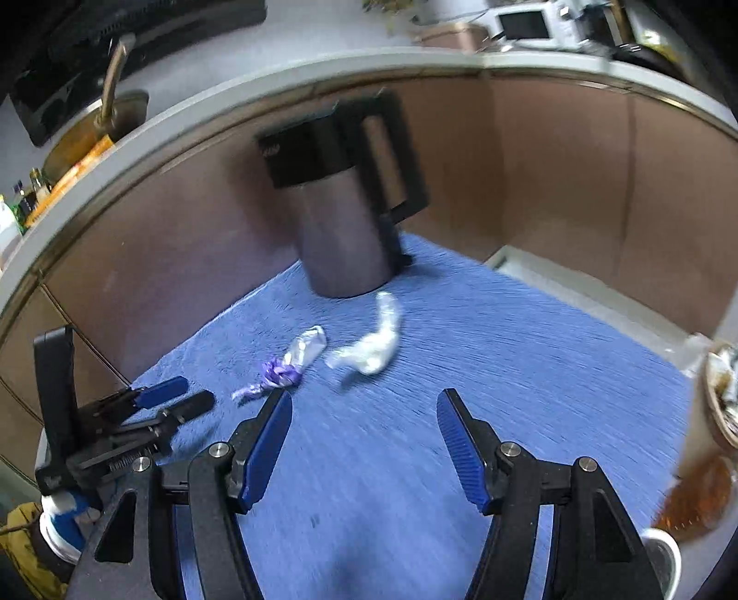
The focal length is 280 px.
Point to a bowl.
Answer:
(722, 397)

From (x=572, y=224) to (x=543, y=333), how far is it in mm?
726

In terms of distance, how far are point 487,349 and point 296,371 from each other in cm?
19.6

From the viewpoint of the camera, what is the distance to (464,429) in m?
0.09

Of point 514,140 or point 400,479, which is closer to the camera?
point 400,479

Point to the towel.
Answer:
[508,346]

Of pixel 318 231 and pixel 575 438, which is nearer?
pixel 575 438

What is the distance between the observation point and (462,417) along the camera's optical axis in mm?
92

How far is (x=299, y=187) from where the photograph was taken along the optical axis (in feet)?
0.96

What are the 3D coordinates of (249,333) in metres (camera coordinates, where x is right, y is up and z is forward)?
(-0.166, -0.018, 0.386)

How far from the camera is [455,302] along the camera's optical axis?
0.32m

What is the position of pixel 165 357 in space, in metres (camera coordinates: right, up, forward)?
(-0.350, -0.064, 0.407)

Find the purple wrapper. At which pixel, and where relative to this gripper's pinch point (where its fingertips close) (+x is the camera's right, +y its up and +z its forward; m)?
[282, 372], offset (-0.086, -0.016, 0.151)

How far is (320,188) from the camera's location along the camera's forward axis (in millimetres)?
290

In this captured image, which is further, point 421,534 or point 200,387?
point 200,387

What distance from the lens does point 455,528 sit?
6.05 inches

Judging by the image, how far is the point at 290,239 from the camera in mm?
488

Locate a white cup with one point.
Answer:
[664,559]

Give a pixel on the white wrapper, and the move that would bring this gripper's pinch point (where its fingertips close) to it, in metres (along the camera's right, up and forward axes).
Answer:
(374, 346), offset (0.008, 0.012, 0.141)

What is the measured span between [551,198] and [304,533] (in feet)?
3.28

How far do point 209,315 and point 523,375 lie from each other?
0.48m

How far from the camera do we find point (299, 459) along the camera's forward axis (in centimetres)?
23.0
